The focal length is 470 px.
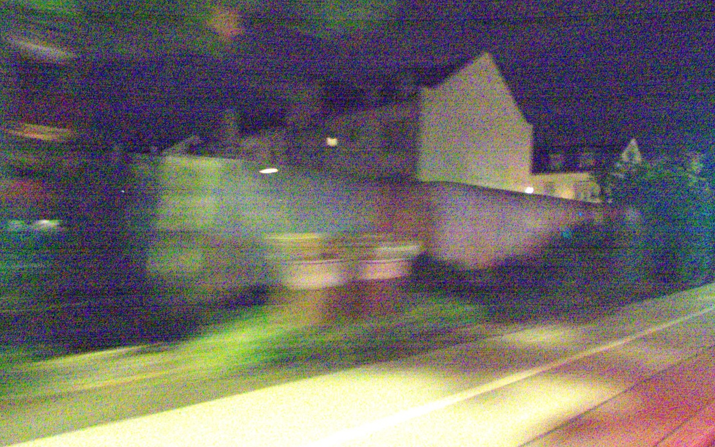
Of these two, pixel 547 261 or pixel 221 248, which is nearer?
pixel 221 248

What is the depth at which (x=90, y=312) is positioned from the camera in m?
6.76

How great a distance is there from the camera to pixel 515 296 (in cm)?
699

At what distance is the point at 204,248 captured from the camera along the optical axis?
17.9ft

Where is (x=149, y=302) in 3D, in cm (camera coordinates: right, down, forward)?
(-273, 101, 636)

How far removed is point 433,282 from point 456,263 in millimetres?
540

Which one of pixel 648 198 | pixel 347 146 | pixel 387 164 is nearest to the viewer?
pixel 648 198

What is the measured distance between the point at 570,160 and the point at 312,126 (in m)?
25.2

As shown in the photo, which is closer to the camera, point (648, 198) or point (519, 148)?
point (648, 198)

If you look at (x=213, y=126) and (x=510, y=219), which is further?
(x=213, y=126)

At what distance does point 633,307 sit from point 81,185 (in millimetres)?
8622

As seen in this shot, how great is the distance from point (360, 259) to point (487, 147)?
70.6 feet

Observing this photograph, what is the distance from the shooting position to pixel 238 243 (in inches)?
219

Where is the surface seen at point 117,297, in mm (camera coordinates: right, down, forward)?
(-3543, 1049, 7171)

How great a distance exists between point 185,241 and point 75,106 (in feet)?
39.4

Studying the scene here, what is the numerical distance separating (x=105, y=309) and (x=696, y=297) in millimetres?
10135

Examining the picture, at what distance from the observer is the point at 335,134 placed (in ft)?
88.6

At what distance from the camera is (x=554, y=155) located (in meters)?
41.4

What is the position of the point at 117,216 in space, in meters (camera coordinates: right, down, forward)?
(-3.58, -0.11, 7.25)

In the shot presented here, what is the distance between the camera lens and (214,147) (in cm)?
3981

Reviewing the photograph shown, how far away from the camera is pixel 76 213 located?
6826 millimetres

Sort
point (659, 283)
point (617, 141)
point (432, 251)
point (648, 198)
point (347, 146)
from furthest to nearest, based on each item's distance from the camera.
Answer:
point (617, 141) > point (347, 146) > point (648, 198) > point (659, 283) > point (432, 251)

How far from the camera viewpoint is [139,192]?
22.6 feet
